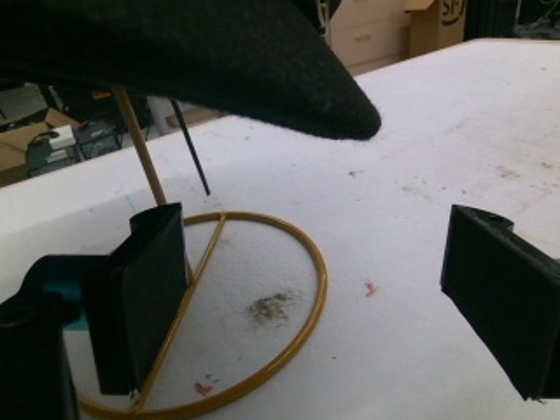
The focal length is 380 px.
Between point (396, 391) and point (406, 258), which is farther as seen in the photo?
point (406, 258)

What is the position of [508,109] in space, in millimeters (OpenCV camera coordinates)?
(238, -105, 393)

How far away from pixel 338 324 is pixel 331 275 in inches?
1.42

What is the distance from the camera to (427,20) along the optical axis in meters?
2.827

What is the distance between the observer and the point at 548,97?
0.404 m

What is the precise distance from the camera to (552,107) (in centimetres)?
37.9

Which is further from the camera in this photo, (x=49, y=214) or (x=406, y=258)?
(x=49, y=214)

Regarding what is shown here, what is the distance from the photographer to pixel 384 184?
0.989 ft

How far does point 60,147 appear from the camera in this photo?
146.8 centimetres

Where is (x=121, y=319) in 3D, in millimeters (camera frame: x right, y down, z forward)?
(-29, 20, 68)

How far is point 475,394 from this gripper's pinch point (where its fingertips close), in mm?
102

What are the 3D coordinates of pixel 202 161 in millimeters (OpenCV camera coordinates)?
(-81, -50, 398)

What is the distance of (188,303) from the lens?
22.0 centimetres

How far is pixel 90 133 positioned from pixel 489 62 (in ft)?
5.222

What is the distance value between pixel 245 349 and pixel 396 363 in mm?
71

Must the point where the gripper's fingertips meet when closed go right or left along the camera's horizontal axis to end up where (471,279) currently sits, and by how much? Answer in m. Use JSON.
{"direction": "right", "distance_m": 0.038}

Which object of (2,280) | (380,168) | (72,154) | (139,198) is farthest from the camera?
(72,154)

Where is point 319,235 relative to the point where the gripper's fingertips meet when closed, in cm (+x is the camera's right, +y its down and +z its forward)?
(1.8, 1.0, 14.4)

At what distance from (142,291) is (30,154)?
5.536ft

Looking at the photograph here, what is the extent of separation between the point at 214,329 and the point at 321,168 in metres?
0.186

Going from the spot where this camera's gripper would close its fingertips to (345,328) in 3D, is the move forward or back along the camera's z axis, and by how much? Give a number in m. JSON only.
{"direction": "forward", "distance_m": 0.075}

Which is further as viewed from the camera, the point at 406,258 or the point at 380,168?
the point at 380,168

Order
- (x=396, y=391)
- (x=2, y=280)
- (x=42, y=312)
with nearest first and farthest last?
(x=42, y=312) → (x=396, y=391) → (x=2, y=280)

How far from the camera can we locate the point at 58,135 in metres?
1.521

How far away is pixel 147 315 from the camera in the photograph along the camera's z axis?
78mm

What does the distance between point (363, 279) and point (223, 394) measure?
9.8 centimetres

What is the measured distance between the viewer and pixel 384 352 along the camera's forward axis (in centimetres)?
17.3
